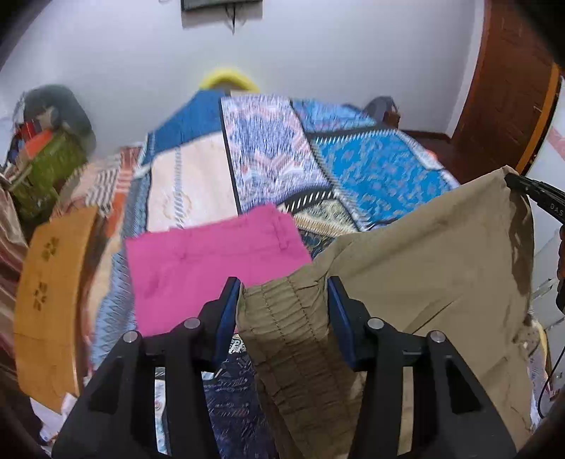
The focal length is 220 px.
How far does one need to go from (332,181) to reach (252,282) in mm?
215

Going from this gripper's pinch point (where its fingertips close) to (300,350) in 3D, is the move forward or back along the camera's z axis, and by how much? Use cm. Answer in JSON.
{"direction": "back", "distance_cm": 2.7}

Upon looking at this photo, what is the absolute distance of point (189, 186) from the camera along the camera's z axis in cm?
36.2

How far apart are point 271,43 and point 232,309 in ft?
4.268

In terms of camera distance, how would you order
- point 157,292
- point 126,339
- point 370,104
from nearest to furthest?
1. point 126,339
2. point 157,292
3. point 370,104

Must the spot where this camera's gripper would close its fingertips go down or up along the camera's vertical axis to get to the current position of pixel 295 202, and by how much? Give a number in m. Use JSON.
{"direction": "up", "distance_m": 0.073}

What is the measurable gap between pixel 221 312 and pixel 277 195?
11.26 inches

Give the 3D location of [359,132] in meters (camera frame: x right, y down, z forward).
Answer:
(0.175, -0.219, 0.445)

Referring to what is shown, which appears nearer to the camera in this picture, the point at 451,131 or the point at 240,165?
the point at 240,165

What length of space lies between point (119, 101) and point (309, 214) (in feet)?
4.305

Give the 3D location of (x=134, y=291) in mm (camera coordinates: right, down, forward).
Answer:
(-233, 100, 268)

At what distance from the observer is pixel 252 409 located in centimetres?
16.2

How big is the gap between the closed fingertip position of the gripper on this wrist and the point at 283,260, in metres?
0.152

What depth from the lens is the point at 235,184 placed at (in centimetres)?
37.0

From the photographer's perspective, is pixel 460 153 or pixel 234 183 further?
pixel 460 153

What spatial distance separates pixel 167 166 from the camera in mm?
379

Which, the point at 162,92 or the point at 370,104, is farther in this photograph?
the point at 370,104

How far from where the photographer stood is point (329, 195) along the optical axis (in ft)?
1.088

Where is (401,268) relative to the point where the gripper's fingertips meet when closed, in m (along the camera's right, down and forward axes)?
(0.086, -0.005, 0.008)

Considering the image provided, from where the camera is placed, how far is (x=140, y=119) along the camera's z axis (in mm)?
962

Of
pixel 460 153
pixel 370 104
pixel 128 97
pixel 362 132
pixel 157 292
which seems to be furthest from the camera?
pixel 460 153

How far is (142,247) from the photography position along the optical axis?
296 mm

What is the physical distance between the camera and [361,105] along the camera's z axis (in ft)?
4.315

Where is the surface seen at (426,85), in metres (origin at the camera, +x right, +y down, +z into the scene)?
(1.182, -1.171, 1.208)

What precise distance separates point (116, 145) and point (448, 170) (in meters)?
2.465

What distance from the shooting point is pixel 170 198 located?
1.145 ft

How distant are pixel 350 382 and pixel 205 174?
1.248 ft
